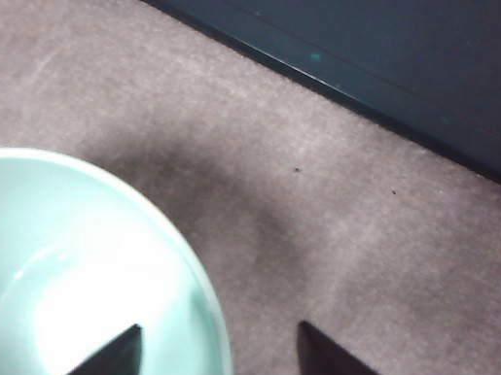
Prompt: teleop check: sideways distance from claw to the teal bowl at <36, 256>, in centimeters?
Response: left by 6.8 centimeters

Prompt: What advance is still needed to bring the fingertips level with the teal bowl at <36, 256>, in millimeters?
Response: 44 millimeters

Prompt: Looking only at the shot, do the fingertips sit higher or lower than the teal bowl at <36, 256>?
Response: lower

